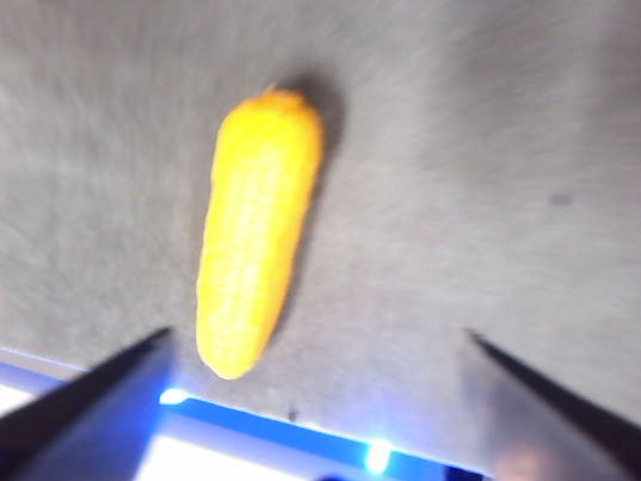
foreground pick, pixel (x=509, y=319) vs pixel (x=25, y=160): pixel (x=509, y=319)
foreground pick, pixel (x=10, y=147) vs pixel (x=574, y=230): pixel (x=574, y=230)
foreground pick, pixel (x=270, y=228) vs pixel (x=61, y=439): pixel (x=61, y=439)
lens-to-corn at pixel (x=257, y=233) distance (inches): 9.0
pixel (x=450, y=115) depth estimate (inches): 9.2
